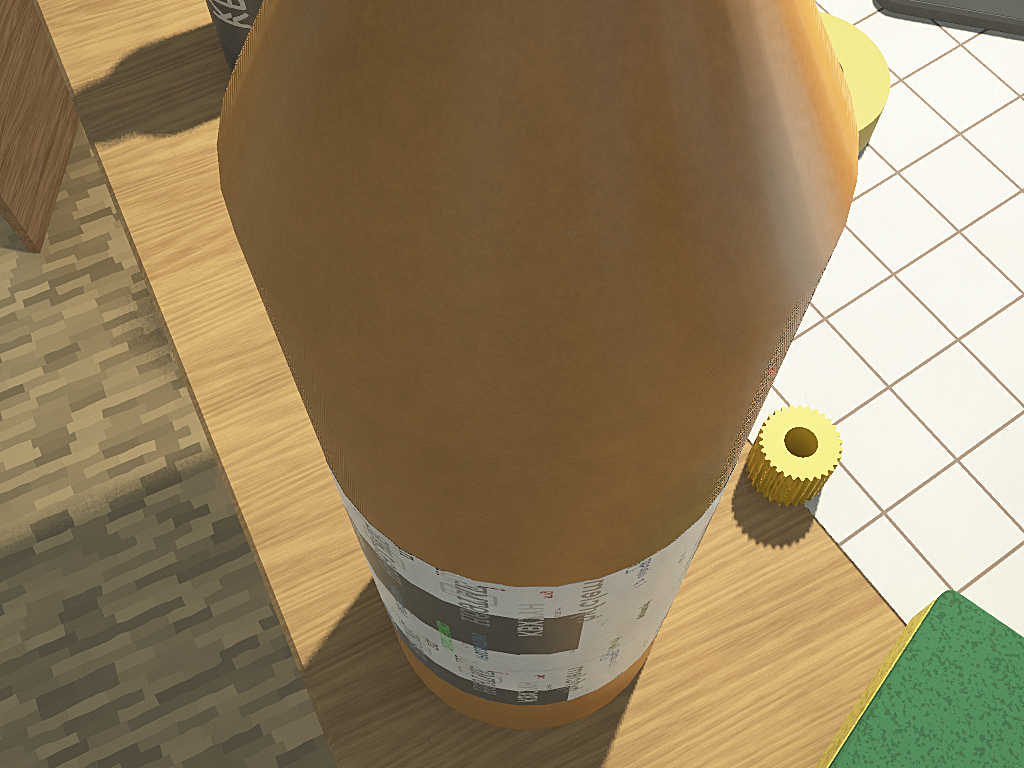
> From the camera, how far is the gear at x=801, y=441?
~14.5 inches
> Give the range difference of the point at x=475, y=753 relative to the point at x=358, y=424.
~7.1 inches
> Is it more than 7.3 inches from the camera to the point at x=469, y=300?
no
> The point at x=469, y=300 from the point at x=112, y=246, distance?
~49.9 inches
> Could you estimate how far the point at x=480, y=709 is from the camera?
~12.7 inches
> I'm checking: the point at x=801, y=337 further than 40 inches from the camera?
no
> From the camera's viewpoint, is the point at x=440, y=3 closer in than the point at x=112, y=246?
yes
